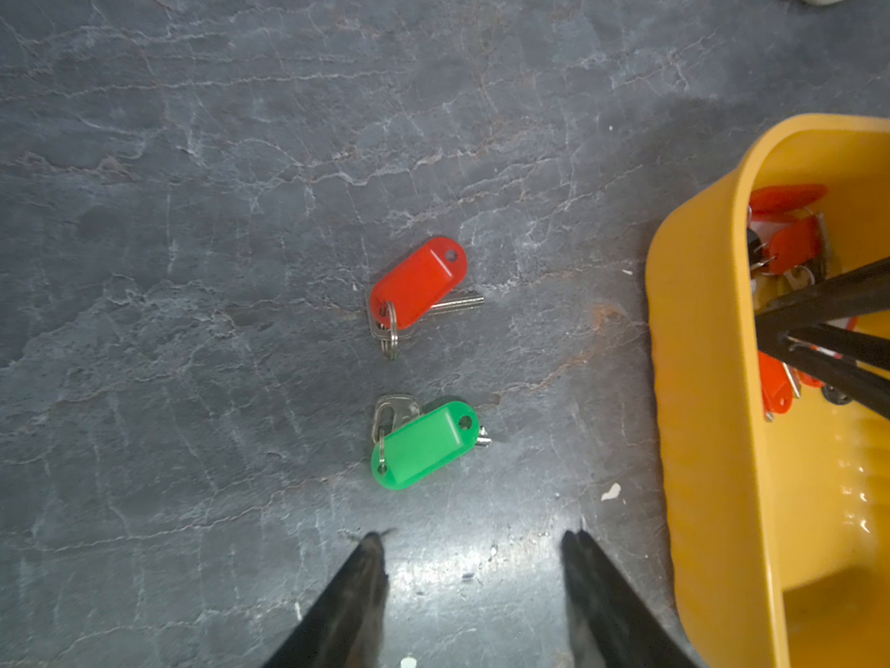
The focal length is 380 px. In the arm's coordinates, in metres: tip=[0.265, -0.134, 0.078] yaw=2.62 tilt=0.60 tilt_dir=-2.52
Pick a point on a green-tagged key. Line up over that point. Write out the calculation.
Green-tagged key: at (425, 443)
Spot straight below the gripper: (431, 472)
Gap right in the image ≈ -0.002 m
Gap up in the image ≈ 0.012 m
Image right, in the arm's axes = (cos(yaw), sin(yaw)) = (cos(2.62), sin(2.62)) = (-0.867, 0.498)
Image up, in the arm's axes = (-sin(yaw), cos(yaw)) = (-0.498, -0.867)
Move = gap right * image right + gap up * image up = -0.002 * (-0.867, 0.498) + 0.012 * (-0.498, -0.867) = (-0.004, -0.011) m
New position = tip + move = (0.265, -0.134) + (-0.004, -0.011) = (0.261, -0.145) m
Distance to move = sqrt((-0.004)^2 + (-0.011)^2) = 0.012 m
Lined up before moving (within 0.02 m)? 0.012 < 0.02, so yes
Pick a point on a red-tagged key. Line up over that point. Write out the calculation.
Red-tagged key: at (420, 282)
Spot straight below the gripper: (431, 472)
Gap right in the image ≈ -0.005 m
Gap up in the image ≈ 0.077 m
Image right, in the arm's axes = (cos(yaw), sin(yaw)) = (cos(2.62), sin(2.62)) = (-0.867, 0.498)
Image up, in the arm's axes = (-sin(yaw), cos(yaw)) = (-0.498, -0.867)
Move = gap right * image right + gap up * image up = -0.005 * (-0.867, 0.498) + 0.077 * (-0.498, -0.867) = (-0.034, -0.069) m
New position = tip + move = (0.265, -0.134) + (-0.034, -0.069) = (0.231, -0.203) m
Distance to move = sqrt((-0.034)^2 + (-0.069)^2) = 0.077 m
Lined up before moving (within 0.02 m)? 0.077 >= 0.02, so no
